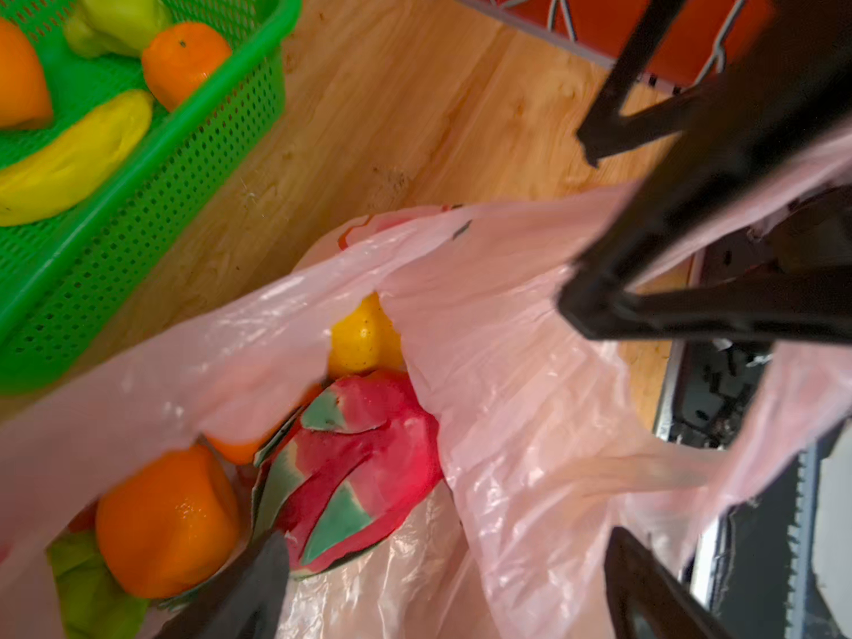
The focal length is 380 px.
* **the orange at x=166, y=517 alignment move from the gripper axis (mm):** left 143; down 82
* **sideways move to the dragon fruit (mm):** left 44
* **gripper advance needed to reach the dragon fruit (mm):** 83
